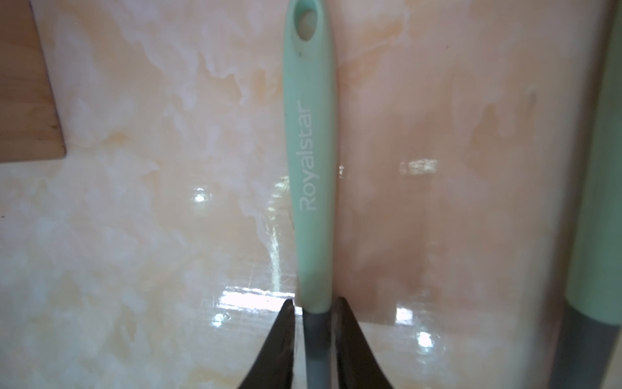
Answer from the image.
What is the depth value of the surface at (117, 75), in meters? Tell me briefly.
The surface at (117, 75) has a depth from the camera of 0.097 meters.
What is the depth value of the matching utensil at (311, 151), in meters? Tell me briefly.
The matching utensil at (311, 151) has a depth from the camera of 0.076 meters.
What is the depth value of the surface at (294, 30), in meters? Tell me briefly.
The surface at (294, 30) has a depth from the camera of 0.072 meters.
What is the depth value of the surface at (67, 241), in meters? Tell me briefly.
The surface at (67, 241) has a depth from the camera of 0.123 meters.
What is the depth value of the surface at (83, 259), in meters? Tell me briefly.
The surface at (83, 259) has a depth from the camera of 0.123 meters.
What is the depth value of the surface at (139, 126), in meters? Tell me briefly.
The surface at (139, 126) has a depth from the camera of 0.099 meters.
